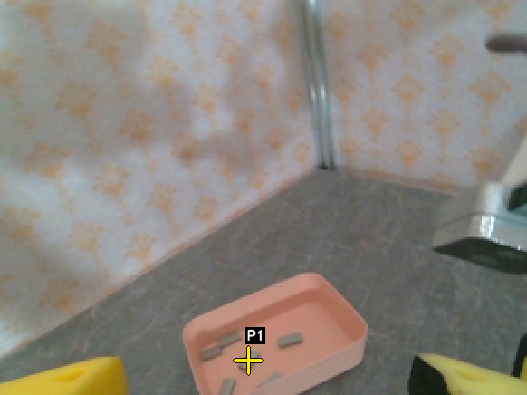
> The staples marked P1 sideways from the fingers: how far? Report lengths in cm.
1.6 cm left
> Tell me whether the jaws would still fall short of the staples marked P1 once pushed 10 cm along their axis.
yes
